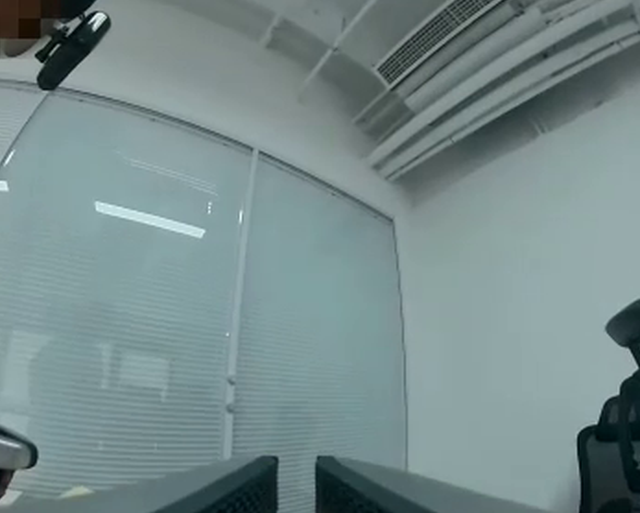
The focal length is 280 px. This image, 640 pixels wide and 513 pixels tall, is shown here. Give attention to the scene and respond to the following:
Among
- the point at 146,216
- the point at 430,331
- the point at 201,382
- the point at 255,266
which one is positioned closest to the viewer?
the point at 201,382

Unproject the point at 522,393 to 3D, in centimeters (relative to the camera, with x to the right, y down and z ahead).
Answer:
(104.5, 63.1, 112.6)

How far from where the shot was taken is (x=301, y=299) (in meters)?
1.314

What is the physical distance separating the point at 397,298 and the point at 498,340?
658 millimetres

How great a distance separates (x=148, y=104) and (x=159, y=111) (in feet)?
0.241

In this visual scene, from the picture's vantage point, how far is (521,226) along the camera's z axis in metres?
1.505

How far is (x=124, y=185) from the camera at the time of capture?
103.4 cm

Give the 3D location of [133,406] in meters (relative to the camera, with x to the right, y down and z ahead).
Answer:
(-0.630, 0.475, 0.724)

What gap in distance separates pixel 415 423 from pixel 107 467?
1558mm

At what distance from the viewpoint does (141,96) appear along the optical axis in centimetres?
124.7

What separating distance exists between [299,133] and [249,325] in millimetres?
1301

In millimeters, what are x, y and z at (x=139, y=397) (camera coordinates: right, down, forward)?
(-617, 450, 749)

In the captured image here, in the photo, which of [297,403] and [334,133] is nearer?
[297,403]

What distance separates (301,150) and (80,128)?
119.5cm

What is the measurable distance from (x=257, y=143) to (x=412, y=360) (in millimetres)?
1561

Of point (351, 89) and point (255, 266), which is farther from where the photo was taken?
point (351, 89)

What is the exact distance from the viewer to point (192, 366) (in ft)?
2.959

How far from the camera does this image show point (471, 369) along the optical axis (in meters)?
1.392

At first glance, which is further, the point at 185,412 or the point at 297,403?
the point at 297,403

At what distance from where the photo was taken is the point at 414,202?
7.572 ft

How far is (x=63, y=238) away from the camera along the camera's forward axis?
810mm

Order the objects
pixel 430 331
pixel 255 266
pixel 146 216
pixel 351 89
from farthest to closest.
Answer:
1. pixel 351 89
2. pixel 430 331
3. pixel 255 266
4. pixel 146 216

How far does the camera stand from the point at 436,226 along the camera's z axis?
203.2 cm
